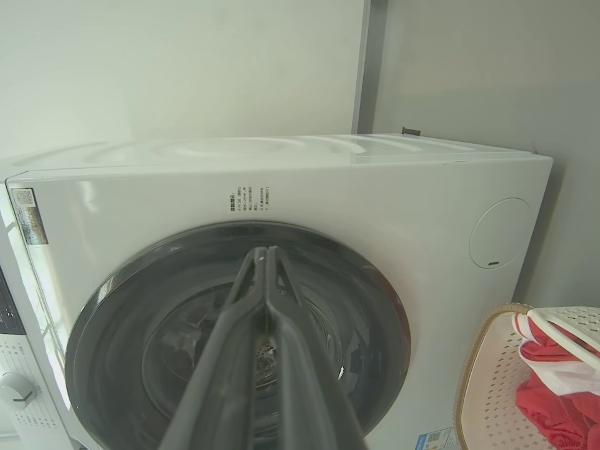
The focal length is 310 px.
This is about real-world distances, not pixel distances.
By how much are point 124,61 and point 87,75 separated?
10.8cm

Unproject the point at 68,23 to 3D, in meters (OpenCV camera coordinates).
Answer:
(-0.588, -0.515, 0.769)

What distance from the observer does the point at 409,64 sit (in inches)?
34.23

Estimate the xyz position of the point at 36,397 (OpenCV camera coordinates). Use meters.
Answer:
(-0.411, 0.268, 0.427)

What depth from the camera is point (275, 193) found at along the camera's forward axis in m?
0.391

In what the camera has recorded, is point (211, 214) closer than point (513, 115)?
Yes

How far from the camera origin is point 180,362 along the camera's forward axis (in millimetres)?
469

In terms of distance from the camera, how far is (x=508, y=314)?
1.333 ft

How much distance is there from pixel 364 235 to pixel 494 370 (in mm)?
290

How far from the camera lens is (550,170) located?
470 mm

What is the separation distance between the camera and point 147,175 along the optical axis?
355 millimetres

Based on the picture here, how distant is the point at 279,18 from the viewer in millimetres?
878

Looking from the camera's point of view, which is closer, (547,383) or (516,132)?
(547,383)

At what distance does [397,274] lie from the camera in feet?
1.512

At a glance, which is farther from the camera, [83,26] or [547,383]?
[83,26]

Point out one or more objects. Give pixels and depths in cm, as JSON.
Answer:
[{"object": "basket", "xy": [495, 375], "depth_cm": 46.3}]

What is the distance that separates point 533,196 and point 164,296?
0.548m

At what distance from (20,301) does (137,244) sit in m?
0.192
